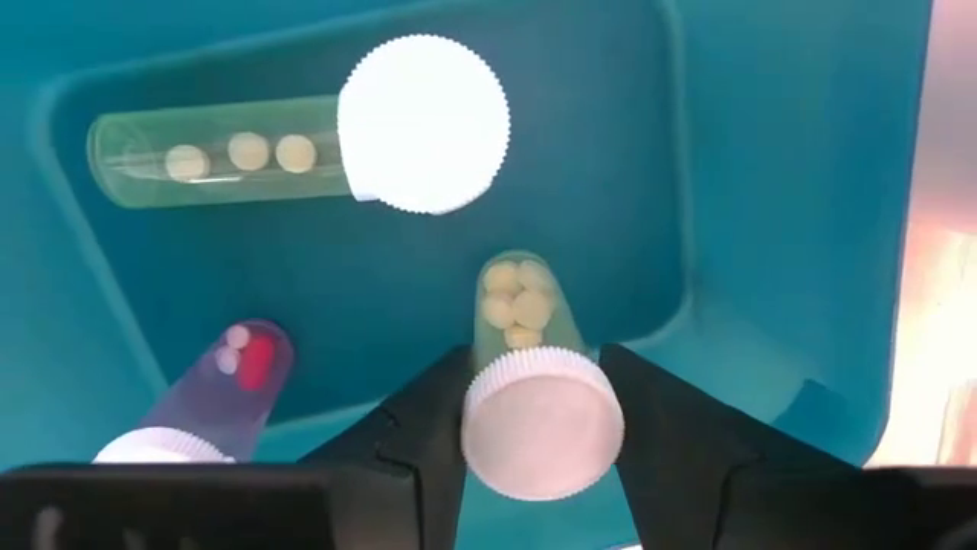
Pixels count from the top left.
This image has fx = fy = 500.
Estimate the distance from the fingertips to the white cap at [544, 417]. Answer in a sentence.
The Euclidean distance from the gripper fingertips to the white cap at [544, 417] is 2.6 cm.
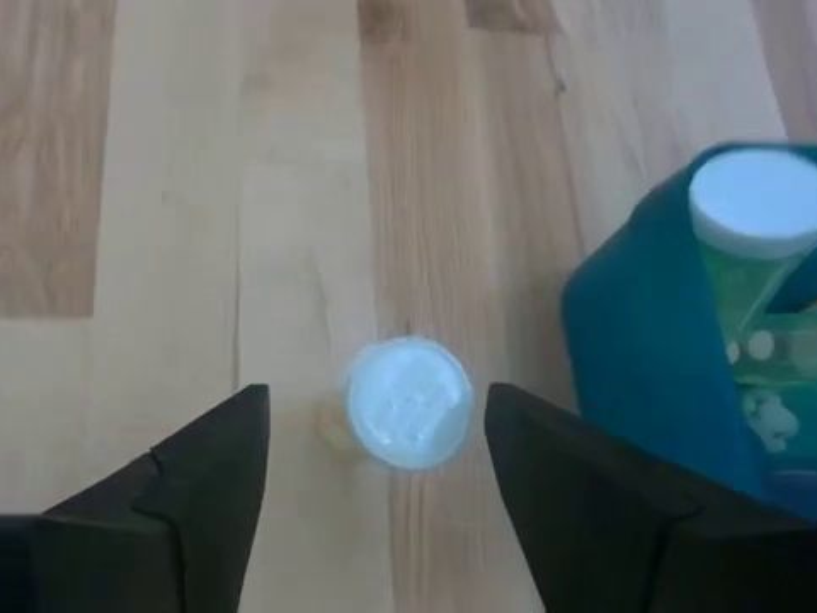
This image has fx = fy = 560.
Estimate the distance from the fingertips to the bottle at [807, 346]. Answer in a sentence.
The Euclidean distance from the gripper fingertips to the bottle at [807, 346] is 16.4 cm.
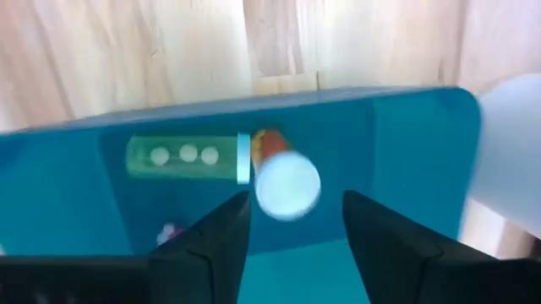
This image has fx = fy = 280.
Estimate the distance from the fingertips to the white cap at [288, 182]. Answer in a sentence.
The Euclidean distance from the gripper fingertips to the white cap at [288, 182] is 0.9 cm.
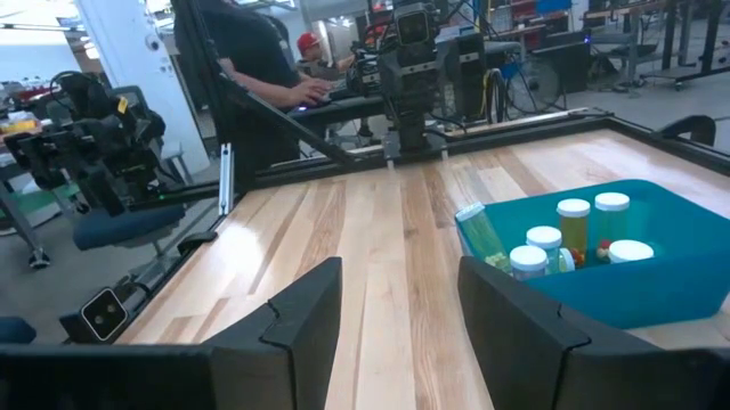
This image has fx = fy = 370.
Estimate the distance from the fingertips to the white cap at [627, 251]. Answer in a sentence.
The Euclidean distance from the gripper fingertips to the white cap at [627, 251] is 23.4 cm.
